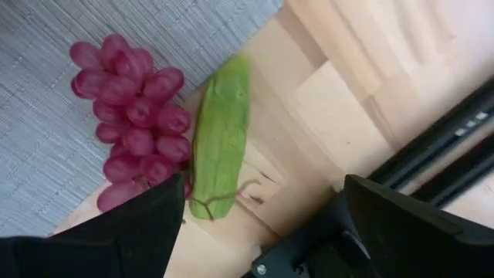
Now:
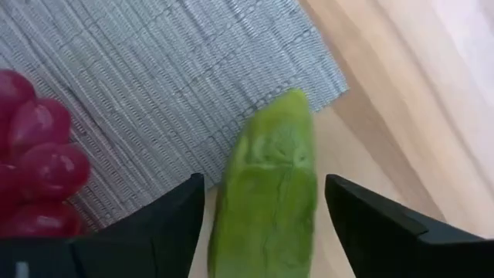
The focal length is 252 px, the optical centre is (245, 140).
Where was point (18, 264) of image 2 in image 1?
on the gripper
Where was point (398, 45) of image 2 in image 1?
out of view
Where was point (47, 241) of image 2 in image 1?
on the gripper
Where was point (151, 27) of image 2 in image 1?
out of view
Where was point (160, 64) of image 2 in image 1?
out of view
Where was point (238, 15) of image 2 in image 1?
out of view
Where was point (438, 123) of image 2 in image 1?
out of view
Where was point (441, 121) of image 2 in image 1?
out of view
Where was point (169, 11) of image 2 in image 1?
out of view
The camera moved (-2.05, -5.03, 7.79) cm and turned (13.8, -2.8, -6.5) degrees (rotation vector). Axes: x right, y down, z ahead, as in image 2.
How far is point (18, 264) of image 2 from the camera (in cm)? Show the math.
Same point in image 1: it moves with the camera, so can't triangulate
Depth by eye ≈ 3.6 cm
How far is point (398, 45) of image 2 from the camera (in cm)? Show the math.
Same point in image 1: out of view, so can't triangulate
Depth by eye ≈ 11.6 cm
